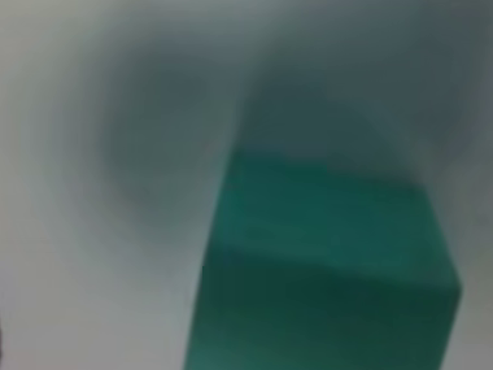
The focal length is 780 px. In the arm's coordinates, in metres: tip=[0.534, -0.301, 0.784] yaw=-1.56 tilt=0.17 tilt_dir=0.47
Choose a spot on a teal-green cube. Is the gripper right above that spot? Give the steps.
Teal-green cube: at (323, 288)
Spot straight below the gripper: (271, 284)
Gap right in the picture ≈ 0.008 m
Gap up in the picture ≈ 0.001 m
Picture right, in the arm's axes = (cos(yaw), sin(yaw)) = (cos(-1.56), sin(-1.56)) = (0.011, -1.000)
Picture up, in the arm's axes = (-sin(yaw), cos(yaw)) = (1.000, 0.011)
Move = gap right · picture right + gap up · picture up = 0.008 · (0.011, -1.000) + 0.001 · (1.000, 0.011) = (0.001, -0.008) m
Target = tip + move = (0.534, -0.301) + (0.001, -0.008) = (0.535, -0.309) m
Length of the move = √(0.001² + (-0.008)²) = 0.008 m
Lined up (within 0.02 m)? 0.008 < 0.02, so yes
